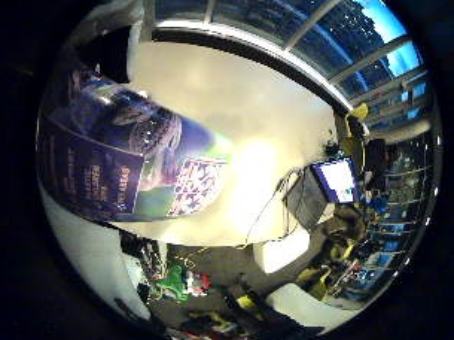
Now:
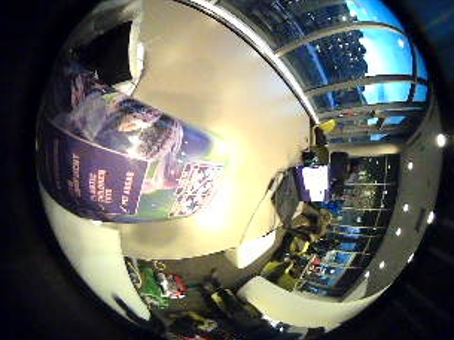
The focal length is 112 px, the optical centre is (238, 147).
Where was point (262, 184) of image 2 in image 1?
[270, 184]
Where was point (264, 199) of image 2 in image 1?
[271, 201]
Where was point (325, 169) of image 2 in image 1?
[345, 163]
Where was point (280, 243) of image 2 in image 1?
[319, 250]
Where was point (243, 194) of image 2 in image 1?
[243, 194]
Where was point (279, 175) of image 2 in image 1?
[290, 174]
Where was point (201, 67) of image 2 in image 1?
[192, 92]
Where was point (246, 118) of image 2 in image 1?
[240, 124]
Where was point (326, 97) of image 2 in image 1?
[355, 80]
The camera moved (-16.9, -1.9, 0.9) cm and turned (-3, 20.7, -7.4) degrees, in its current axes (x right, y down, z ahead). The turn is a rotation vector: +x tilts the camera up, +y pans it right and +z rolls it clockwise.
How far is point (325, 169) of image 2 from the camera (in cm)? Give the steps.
In image 1: (345, 163)
Lens distortion: too large to triangulate
Estimated depth ≈ 52.1 cm
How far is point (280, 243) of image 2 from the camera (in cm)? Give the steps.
In image 1: (319, 250)
Lens distortion: too large to triangulate
Estimated depth ≈ 185.0 cm
